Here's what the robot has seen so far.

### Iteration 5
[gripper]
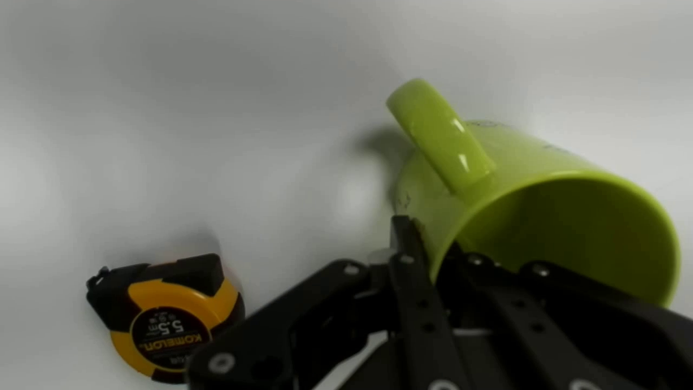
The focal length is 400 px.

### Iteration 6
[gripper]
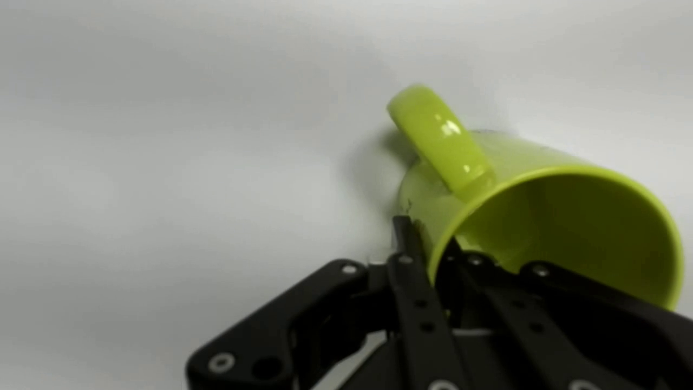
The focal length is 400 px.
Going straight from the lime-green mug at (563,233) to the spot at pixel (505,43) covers 10.1 centimeters.
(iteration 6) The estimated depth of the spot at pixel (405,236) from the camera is 14.8 centimeters.
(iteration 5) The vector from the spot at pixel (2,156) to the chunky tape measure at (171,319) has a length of 12.4 centimeters.
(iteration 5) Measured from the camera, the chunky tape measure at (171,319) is 21.0 centimeters away.
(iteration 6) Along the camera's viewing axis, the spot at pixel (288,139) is 21.1 centimeters out.
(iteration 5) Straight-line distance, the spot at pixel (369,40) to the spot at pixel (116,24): 12.1 centimeters.
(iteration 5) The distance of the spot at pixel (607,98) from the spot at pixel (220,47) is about 20.1 centimeters.
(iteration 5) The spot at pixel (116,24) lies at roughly 18.9 centimeters from the camera.
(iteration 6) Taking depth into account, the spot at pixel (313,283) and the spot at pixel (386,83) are 12.8 centimeters apart.
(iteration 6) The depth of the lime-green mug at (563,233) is 18.6 centimeters.
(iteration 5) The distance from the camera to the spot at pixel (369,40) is 19.5 centimeters.
